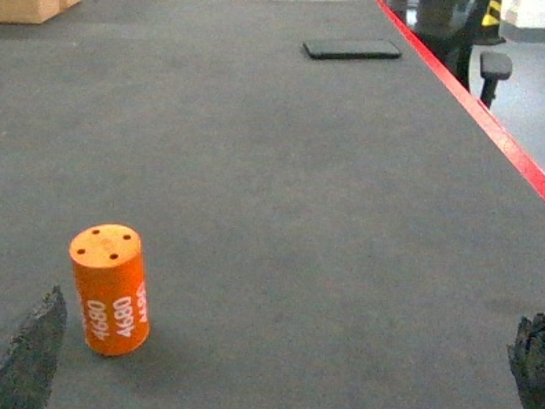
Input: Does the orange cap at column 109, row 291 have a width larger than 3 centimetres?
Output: Yep.
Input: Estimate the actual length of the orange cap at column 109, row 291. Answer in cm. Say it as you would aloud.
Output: Nine centimetres.
